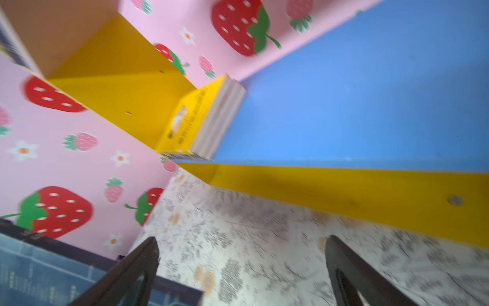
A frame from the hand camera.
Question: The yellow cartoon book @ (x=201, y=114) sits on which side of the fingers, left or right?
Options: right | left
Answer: left

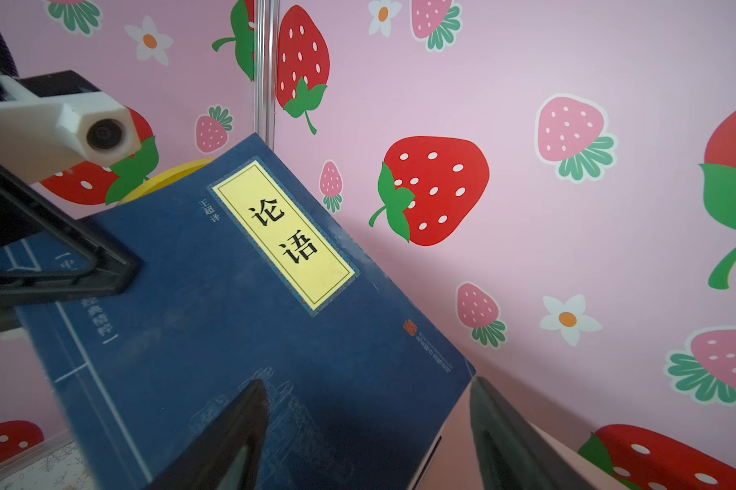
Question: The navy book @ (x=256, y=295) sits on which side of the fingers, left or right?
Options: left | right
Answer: left

